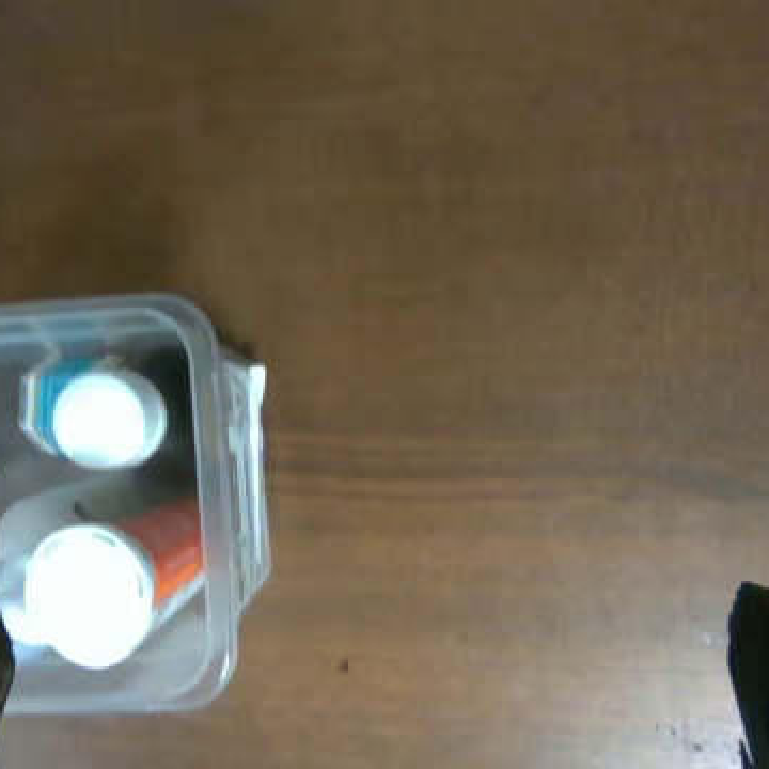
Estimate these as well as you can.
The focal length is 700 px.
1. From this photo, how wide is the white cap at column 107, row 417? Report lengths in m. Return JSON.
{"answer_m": 0.033}
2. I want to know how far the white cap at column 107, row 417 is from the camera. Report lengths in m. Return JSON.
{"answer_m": 0.205}
